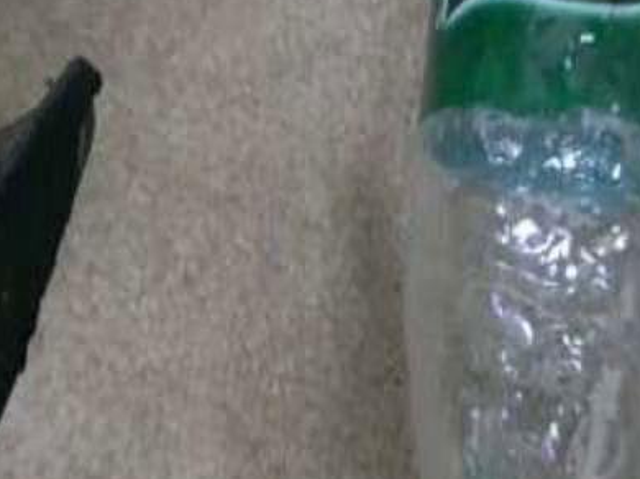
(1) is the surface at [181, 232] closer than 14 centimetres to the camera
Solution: no
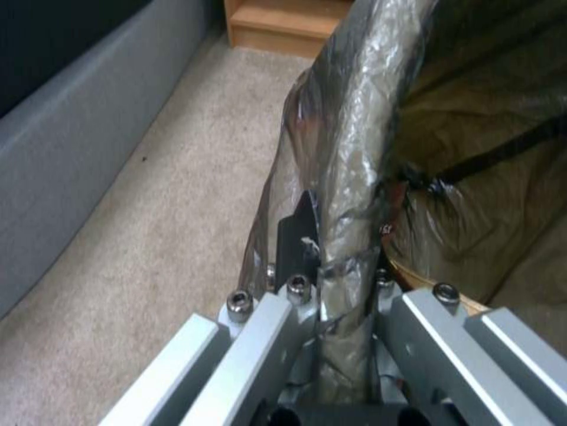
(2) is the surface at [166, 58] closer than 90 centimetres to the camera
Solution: yes
